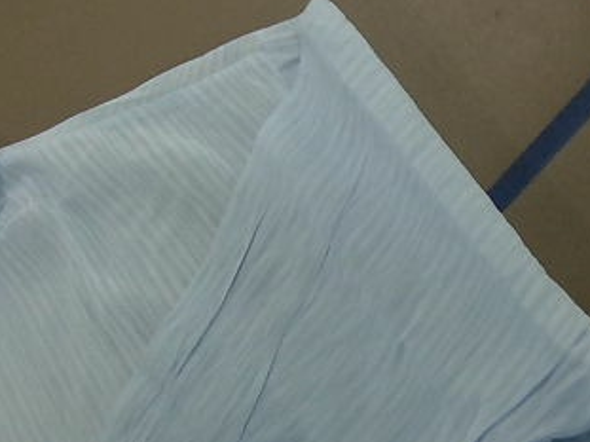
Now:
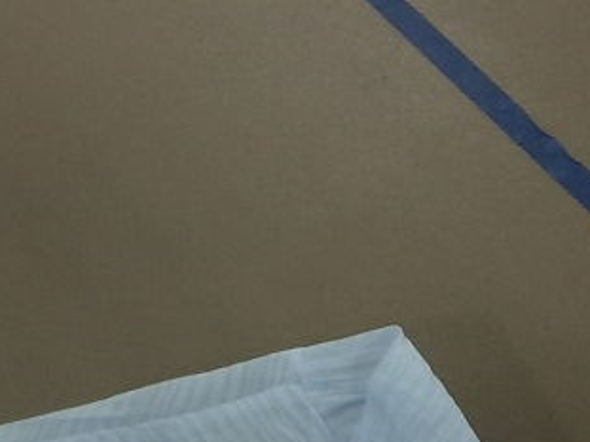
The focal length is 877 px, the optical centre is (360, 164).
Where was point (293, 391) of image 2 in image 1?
[258, 56]
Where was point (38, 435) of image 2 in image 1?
[92, 117]
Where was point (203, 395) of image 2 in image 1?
[197, 67]
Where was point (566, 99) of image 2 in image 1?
out of view
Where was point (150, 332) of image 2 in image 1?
[162, 38]
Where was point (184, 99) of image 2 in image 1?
out of view
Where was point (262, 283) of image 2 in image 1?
out of view
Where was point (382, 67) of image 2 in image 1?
out of view
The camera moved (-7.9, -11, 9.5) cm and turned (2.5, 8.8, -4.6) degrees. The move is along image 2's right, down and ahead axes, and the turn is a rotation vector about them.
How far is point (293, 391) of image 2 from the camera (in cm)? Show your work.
Match in image 1: (258, 56)
Lens distortion: small
Corrected for the turn = (258, 56) rotated by (-2.5, -8.8, 4.6) degrees = (127, 79)
Parallax in y = 79 - 391 = -312 px
Pixels from centre = 79 - 164 = -85 px
Depth = (focal length * move down - pixels from centre * move ahead) / parallax = (877 * (-11) - (-85) * 9.5) / (-312) = (-9647 - (-807.5)) / (-312) = -8839.5 / (-312) = 28.3 cm
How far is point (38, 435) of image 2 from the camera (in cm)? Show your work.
Match in image 1: (92, 117)
Lens distortion: small
Corrected for the turn = (92, 117) rotated by (-2.5, -8.8, 4.6) degrees = (-59, 125)
Parallax in y = 125 - 435 = -310 px
Pixels from centre = 125 - 164 = -39 px
Depth = (focal length * move down - pixels from centre * move ahead) / parallax = (877 * (-11) - (-39) * 9.5) / (-310) = (-9647 - (-370.5)) / (-310) = -9276.5 / (-310) = 29.9 cm
